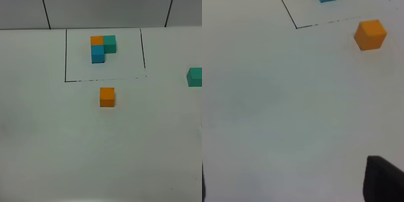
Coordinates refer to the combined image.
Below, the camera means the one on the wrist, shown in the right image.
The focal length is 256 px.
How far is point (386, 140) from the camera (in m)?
0.389
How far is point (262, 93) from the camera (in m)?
0.429
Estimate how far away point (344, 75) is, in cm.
46.1
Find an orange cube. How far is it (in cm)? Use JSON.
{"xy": [370, 35], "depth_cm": 47.1}
